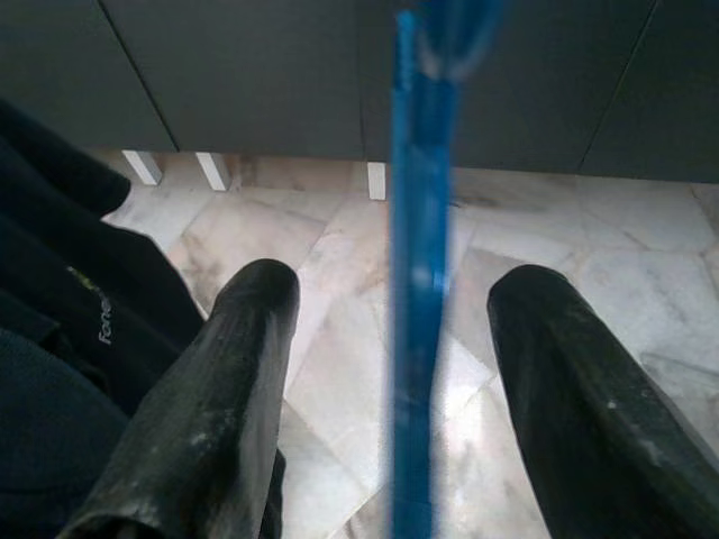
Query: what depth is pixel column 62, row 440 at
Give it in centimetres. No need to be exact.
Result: 17 cm
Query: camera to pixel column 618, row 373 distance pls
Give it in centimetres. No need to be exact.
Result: 6 cm
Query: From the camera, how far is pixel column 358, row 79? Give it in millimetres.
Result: 679 mm
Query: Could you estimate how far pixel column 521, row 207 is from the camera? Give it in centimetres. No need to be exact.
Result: 99 cm
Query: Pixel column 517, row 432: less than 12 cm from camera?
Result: yes
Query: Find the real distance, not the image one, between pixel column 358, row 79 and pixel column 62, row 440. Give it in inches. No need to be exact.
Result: 25 in
